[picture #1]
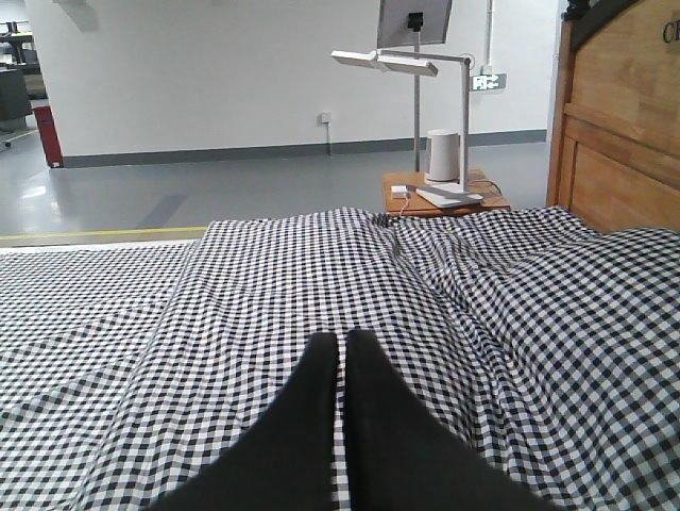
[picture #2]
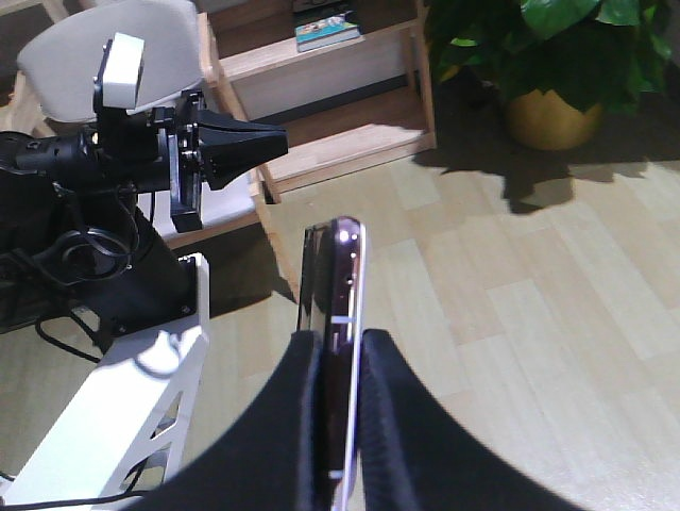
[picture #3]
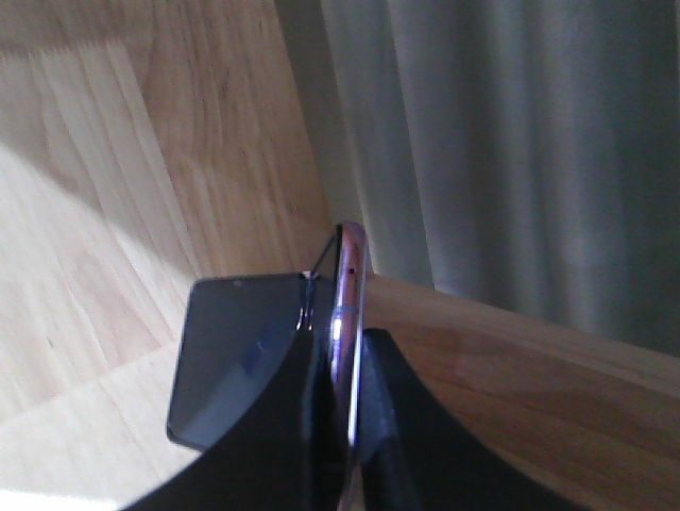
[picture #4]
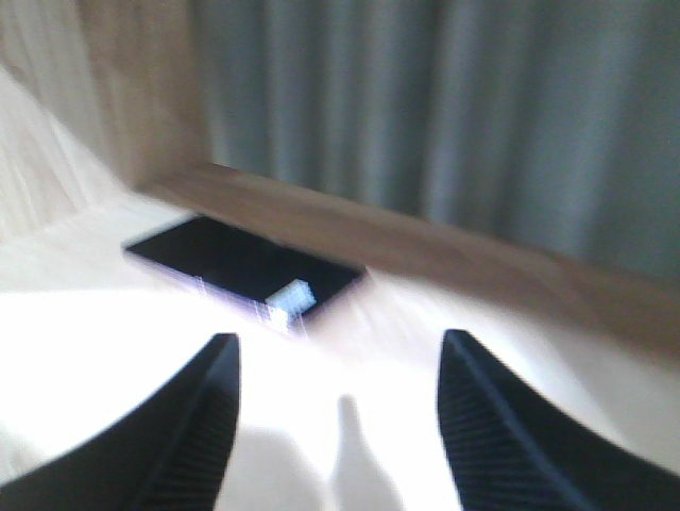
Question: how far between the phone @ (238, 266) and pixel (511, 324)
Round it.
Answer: Around 7 inches.

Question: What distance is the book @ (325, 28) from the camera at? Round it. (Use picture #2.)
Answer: Around 58 inches.

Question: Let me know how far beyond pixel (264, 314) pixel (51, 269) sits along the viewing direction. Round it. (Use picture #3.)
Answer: Around 3 inches.

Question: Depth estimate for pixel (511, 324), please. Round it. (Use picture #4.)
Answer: Around 12 inches.

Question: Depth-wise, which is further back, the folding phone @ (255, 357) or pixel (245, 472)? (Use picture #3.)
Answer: The folding phone @ (255, 357).

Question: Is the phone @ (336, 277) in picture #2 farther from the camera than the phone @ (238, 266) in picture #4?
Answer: No.

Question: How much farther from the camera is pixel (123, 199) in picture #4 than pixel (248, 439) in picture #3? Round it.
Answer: 16 inches.

